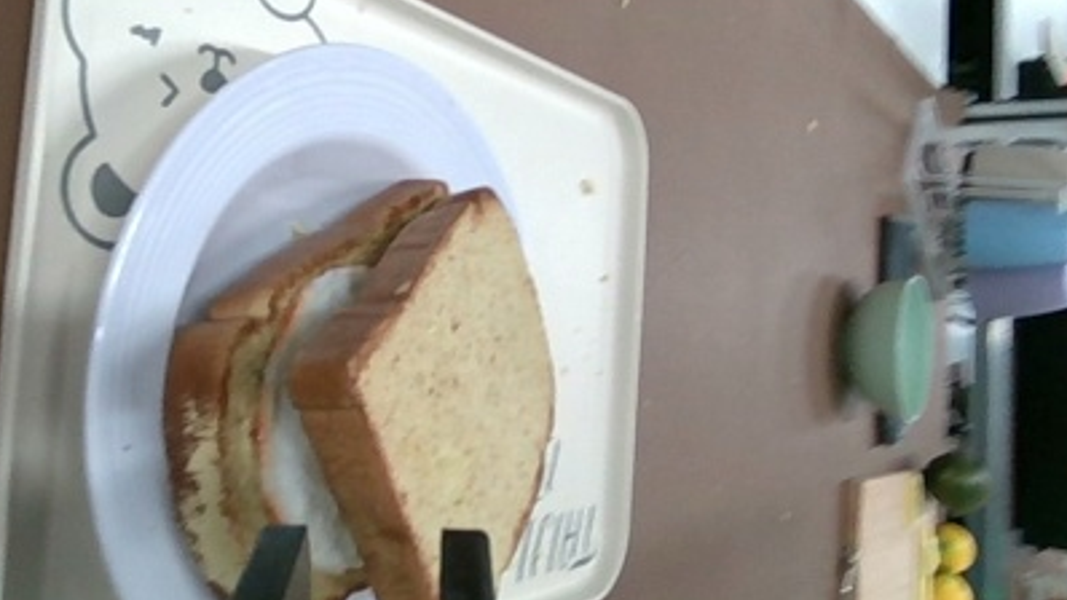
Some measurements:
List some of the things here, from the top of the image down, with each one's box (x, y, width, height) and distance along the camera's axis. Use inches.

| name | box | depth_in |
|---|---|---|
| green bowl | [842, 276, 94, 147] | 36.3 |
| green avocado | [922, 450, 67, 67] | 45.0 |
| yellow lemon | [936, 522, 43, 51] | 47.5 |

